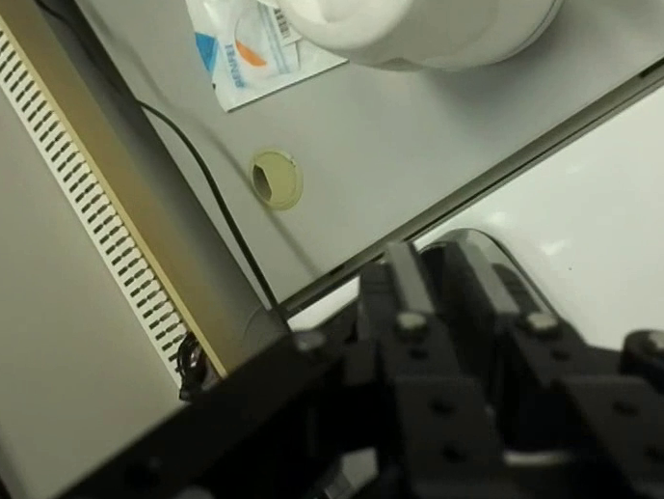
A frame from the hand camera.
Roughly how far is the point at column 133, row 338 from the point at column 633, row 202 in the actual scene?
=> 18.0 inches.
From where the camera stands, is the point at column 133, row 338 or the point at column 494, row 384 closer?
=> The point at column 494, row 384.
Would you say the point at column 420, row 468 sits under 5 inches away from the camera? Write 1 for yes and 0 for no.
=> 1
